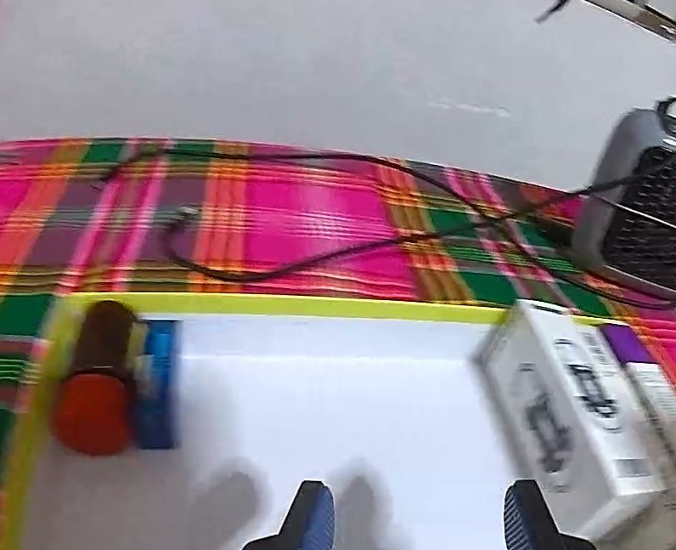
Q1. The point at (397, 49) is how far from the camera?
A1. Roughly 56.7 cm.

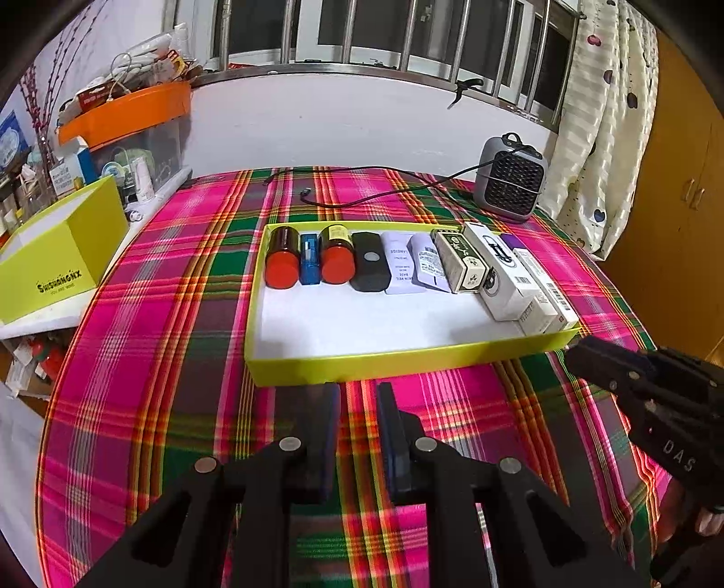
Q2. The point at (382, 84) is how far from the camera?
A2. Roughly 48.2 cm.

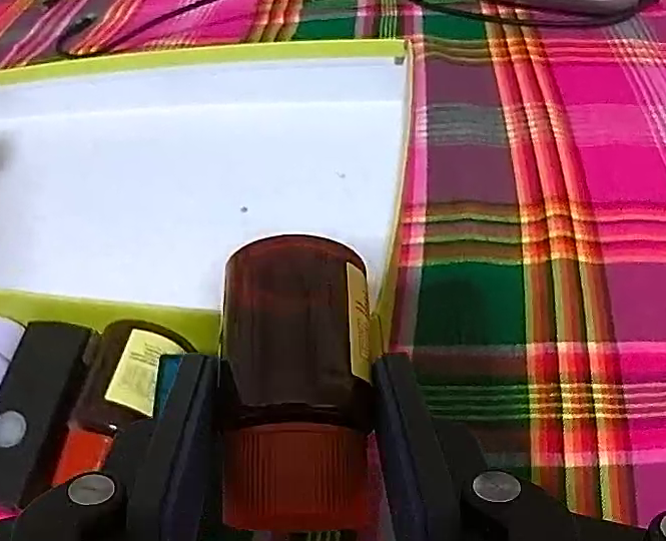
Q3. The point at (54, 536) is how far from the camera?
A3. Roughly 6.9 cm.

